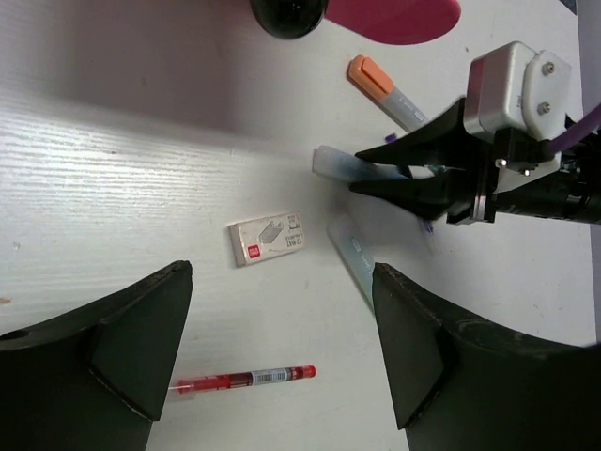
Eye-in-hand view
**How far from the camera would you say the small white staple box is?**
roughly 0.269 metres

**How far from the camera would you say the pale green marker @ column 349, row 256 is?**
roughly 0.329 metres

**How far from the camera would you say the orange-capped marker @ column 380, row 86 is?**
roughly 0.345 metres

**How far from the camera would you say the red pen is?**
roughly 0.264 metres

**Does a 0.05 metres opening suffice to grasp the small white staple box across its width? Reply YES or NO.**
YES

